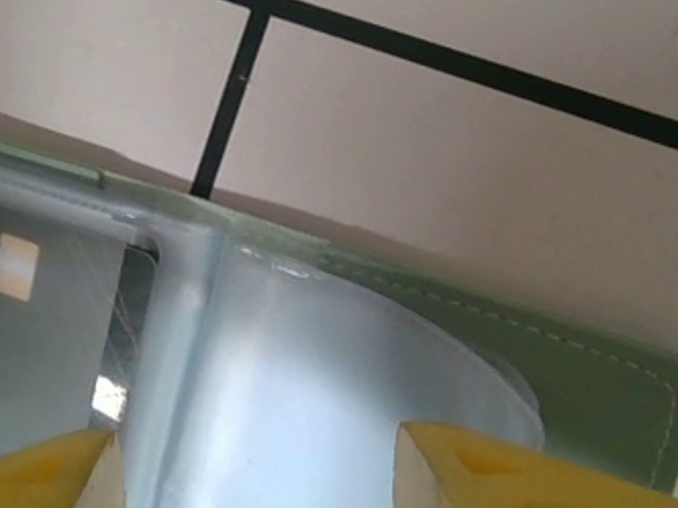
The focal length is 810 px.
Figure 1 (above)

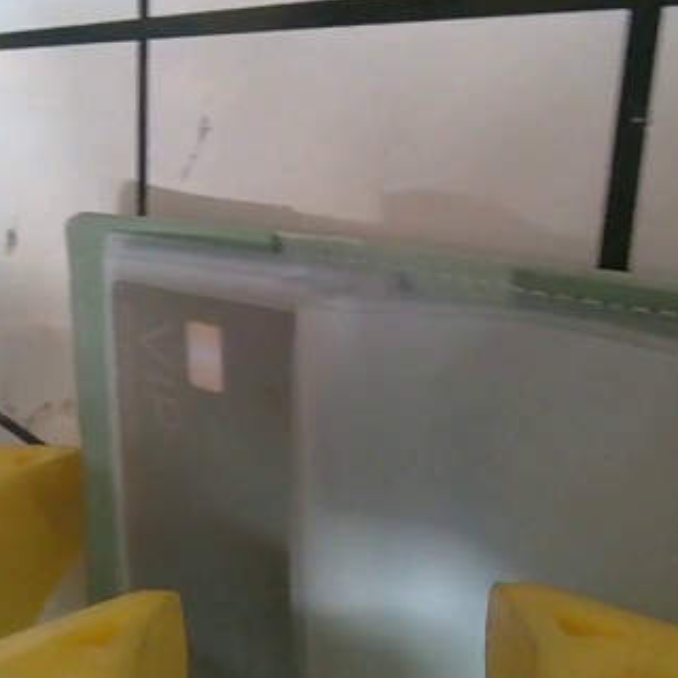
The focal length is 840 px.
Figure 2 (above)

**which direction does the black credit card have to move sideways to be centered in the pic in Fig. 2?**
right

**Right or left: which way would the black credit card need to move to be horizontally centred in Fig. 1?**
right

